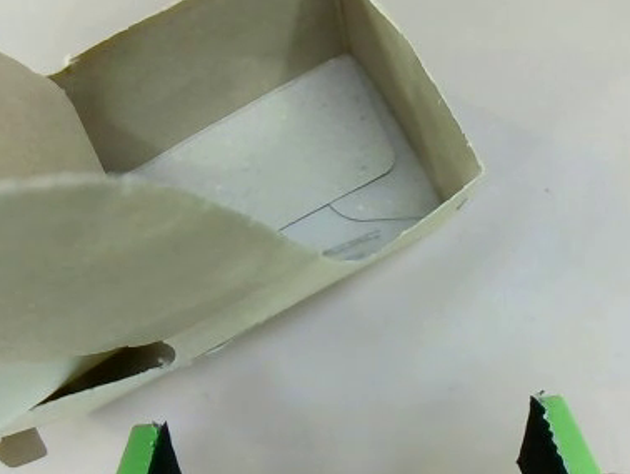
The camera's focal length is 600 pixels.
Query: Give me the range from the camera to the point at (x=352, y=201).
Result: 24.3 centimeters
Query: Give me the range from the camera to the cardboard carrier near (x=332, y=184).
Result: 24.5 centimeters
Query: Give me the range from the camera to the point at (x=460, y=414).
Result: 22.7 centimeters
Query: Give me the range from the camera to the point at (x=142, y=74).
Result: 20.1 centimeters
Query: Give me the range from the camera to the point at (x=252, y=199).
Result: 24.9 centimeters
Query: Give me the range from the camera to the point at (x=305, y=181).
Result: 24.7 centimeters
